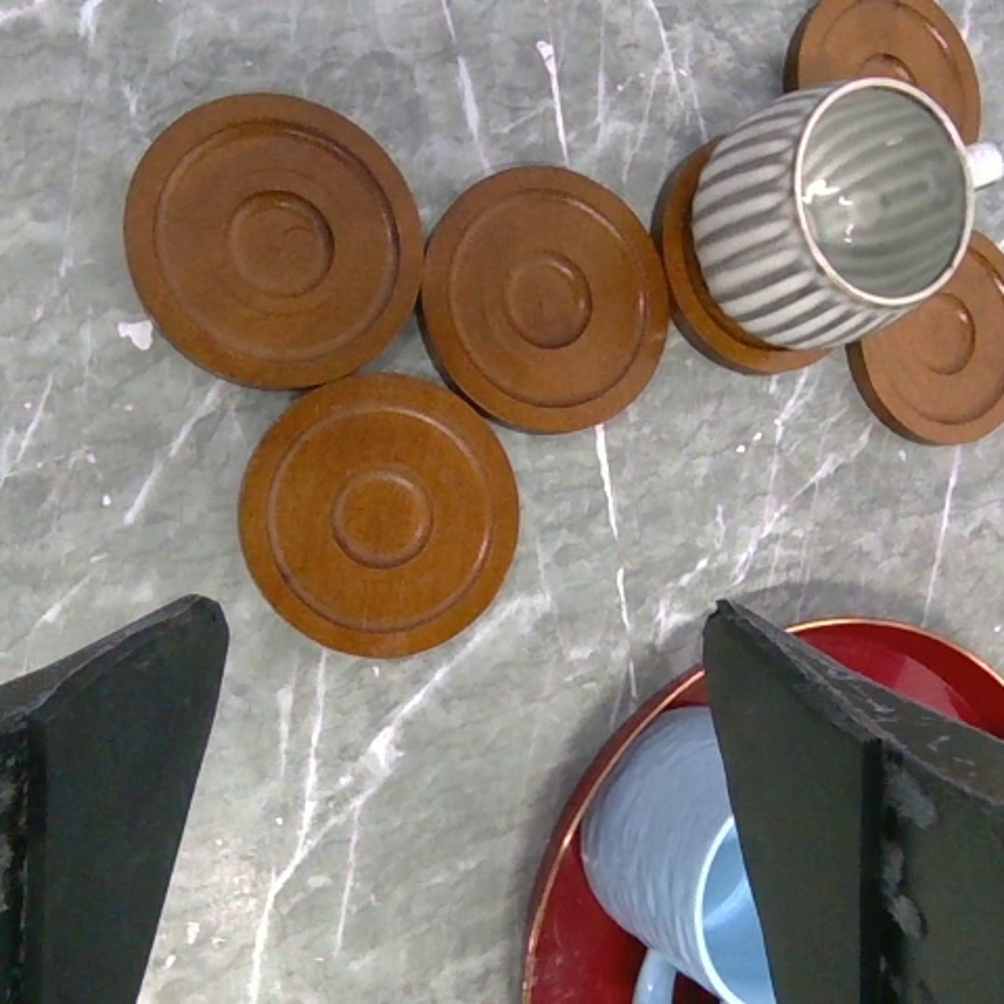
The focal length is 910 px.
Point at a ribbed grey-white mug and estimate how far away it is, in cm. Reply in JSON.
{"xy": [846, 176], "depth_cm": 37.5}
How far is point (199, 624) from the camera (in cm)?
13.7
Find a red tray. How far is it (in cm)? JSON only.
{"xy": [580, 952], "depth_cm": 37.3}
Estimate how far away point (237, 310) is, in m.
0.33
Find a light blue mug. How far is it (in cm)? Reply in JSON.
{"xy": [662, 831], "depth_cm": 32.7}
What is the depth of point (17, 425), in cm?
31.6
